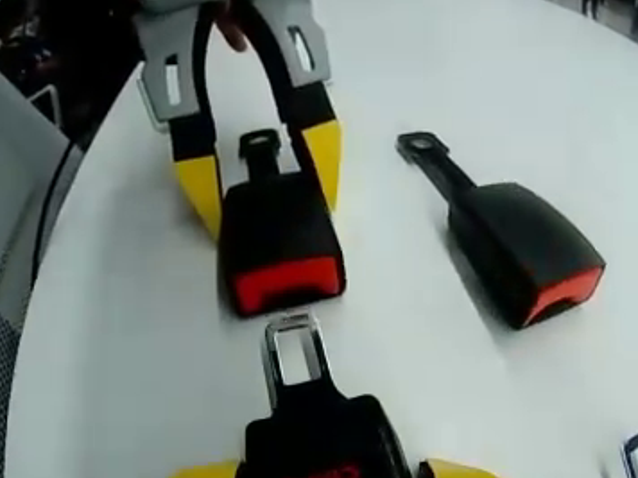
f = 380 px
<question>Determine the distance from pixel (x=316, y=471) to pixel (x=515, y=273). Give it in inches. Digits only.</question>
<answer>4.3</answer>
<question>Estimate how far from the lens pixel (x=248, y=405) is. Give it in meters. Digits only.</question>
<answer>0.138</answer>
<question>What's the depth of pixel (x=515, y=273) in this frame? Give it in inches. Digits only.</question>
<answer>5.6</answer>
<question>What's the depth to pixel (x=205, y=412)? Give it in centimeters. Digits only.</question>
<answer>13.6</answer>
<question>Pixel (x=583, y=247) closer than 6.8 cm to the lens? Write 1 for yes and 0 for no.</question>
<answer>0</answer>
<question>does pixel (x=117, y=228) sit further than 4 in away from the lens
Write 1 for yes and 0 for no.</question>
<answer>1</answer>
